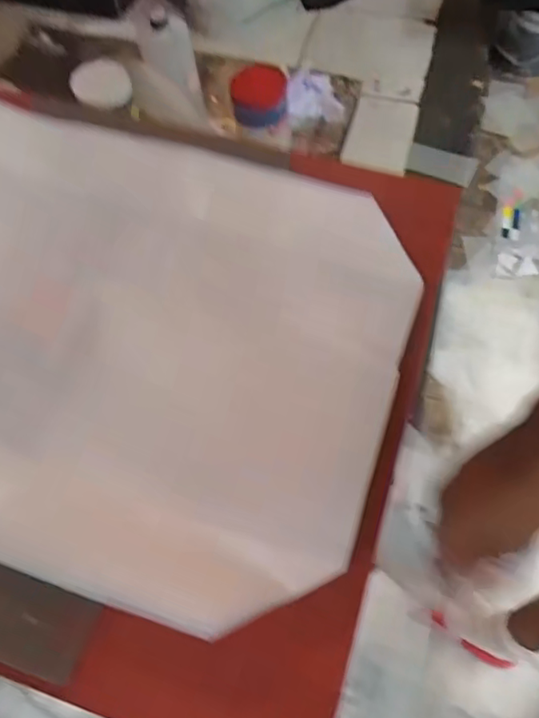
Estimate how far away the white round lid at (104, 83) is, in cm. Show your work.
Edge pixels: (69, 83), (131, 83)
True size ≈ 10.1 cm
Apparent size = 131 - 69 = 62 px
Focal length ≈ 560 px
Distance from the camera = focal length · true size / apparent size = 560 · 10.1 / 62 = 91.2 cm
